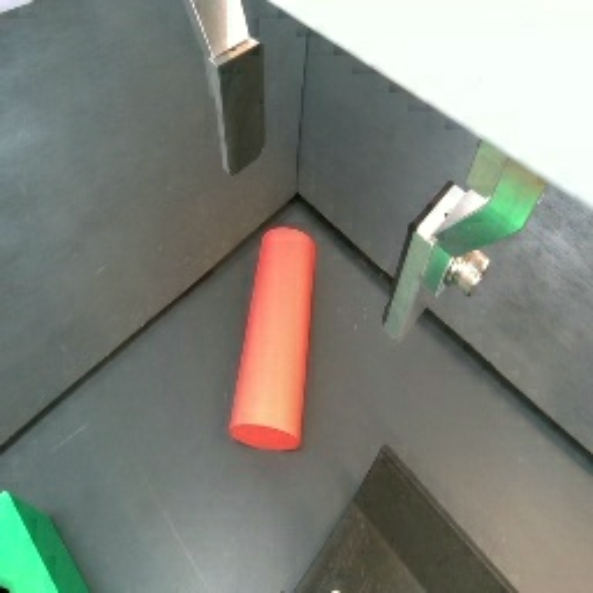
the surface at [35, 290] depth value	28.4 centimeters
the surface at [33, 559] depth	20.4 centimeters
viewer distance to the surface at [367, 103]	37.1 centimeters
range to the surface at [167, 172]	33.4 centimeters
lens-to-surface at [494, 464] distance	28.0 centimeters
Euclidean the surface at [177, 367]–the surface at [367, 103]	27.0 centimeters
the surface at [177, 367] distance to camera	31.8 centimeters
